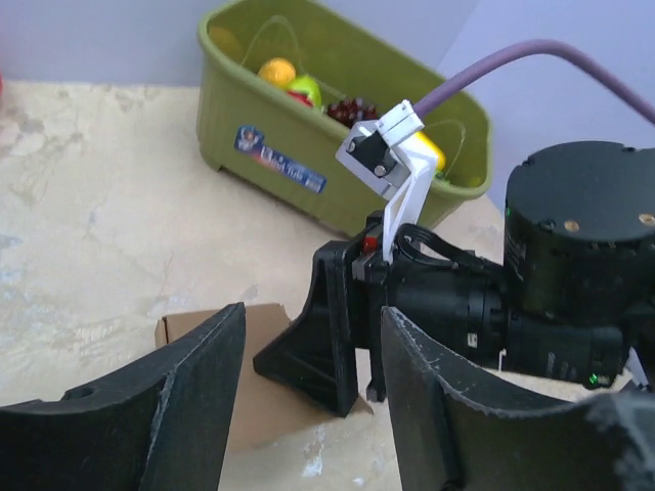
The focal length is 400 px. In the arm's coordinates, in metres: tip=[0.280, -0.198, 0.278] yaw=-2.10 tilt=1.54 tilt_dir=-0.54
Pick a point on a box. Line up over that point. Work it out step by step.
Box: at (269, 411)
Where the gripper would land: (207, 462)
Gap right in the picture ≈ 0.021 m
Gap up in the picture ≈ 0.010 m
Picture right, in the arm's axes = (cos(yaw), sin(yaw)) = (cos(-2.10), sin(-2.10)) = (-0.505, -0.863)
Picture up, in the arm's axes = (-sin(yaw), cos(yaw)) = (0.863, -0.505)
Move = gap right × picture right + gap up × picture up = 0.021 × (-0.505, -0.863) + 0.010 × (0.863, -0.505) = (-0.002, -0.023) m
Goal = tip + move = (0.280, -0.198) + (-0.002, -0.023) = (0.278, -0.221) m
Length of the move = √((-0.002)² + (-0.023)²) = 0.023 m
Lined up before moving (within 0.02 m)? 0.023 ≥ 0.02, so no
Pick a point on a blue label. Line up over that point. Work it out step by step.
Blue label: at (249, 142)
Where the gripper would land: (207, 462)
Gap right in the picture ≈ -0.027 m (measured parallel to the ground, though from here the point appears right of the landing spot)
Gap up in the picture ≈ 0.324 m
Picture right, in the arm's axes = (cos(yaw), sin(yaw)) = (cos(-2.10), sin(-2.10)) = (-0.505, -0.863)
Picture up, in the arm's axes = (-sin(yaw), cos(yaw)) = (0.863, -0.505)
Move = gap right × picture right + gap up × picture up = -0.027 × (-0.505, -0.863) + 0.324 × (0.863, -0.505) = (0.293, -0.140) m
Goal = tip + move = (0.280, -0.198) + (0.293, -0.140) = (0.573, -0.338) m
Length of the move = √(0.293² + (-0.140)²) = 0.325 m
Lined up before moving (within 0.02 m)? 0.325 ≥ 0.02, so no
